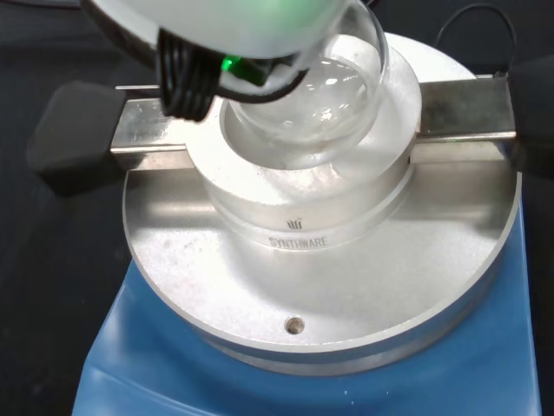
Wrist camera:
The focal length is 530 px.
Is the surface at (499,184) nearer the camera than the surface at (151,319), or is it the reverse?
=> the surface at (499,184)
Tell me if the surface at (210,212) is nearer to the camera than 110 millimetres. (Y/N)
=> N
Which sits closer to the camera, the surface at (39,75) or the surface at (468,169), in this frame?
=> the surface at (468,169)
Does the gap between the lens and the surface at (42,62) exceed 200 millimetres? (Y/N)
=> Y
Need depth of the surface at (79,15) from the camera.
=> around 430 millimetres
